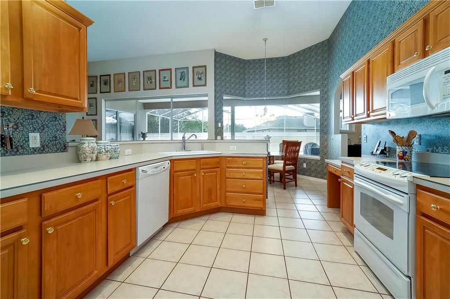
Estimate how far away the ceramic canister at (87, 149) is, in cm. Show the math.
Edge pixels: (87, 137), (87, 162)
Physical span ≈ 24.0 cm
Span in pixels = 162 - 137 = 25 px
Focal length ≈ 190 px
Depth = focal length * physical span / span in pixels = 190 * 24.0 / 25 = 182.4 cm
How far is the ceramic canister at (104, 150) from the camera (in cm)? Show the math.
Edge pixels: (103, 140), (103, 160)
Physical span ≈ 20.4 cm
Span in pixels = 160 - 140 = 20 px
Depth = focal length * physical span / span in pixels = 190 * 20.4 / 20 = 193.8 cm
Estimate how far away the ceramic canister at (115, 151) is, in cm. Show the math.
Edge pixels: (115, 143), (114, 159)
Physical span ≈ 17.8 cm
Span in pixels = sqrt((115 - 114)^2 + (159 - 143)^2) = 16 px
Depth = focal length * physical span / span in pixels = 190 * 17.8 / 16 = 211.4 cm
